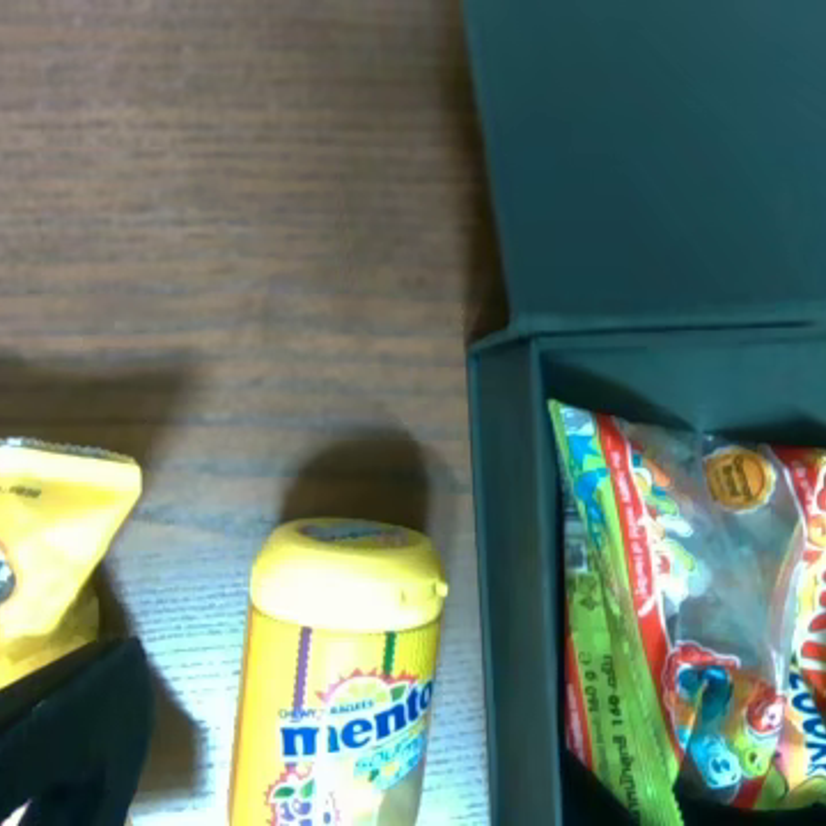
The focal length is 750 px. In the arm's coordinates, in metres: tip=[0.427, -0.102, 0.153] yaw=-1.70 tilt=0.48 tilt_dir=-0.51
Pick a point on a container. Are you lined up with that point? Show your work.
Container: pixel (347, 586)
Going straight down, the gripper lands at: (396, 506)
Gap right in the image ≈ -0.016 m
Gap up in the image ≈ -0.014 m
Image right, in the arm's axes = (cos(yaw), sin(yaw)) = (cos(-1.70), sin(-1.70)) = (-0.129, -0.992)
Image up, in the arm's axes = (-sin(yaw), cos(yaw)) = (0.992, -0.129)
Move = gap right · image right + gap up · image up = -0.016 · (-0.129, -0.992) + (-0.014) · (0.992, -0.129) = (-0.012, 0.018) m
Goal = tip + move = (0.427, -0.102) + (-0.012, 0.018) = (0.415, -0.084) m
Distance to move = √((-0.012)² + 0.018²) = 0.022 m
Lined up (within 0.02 m)? 0.022 ≥ 0.02, so no
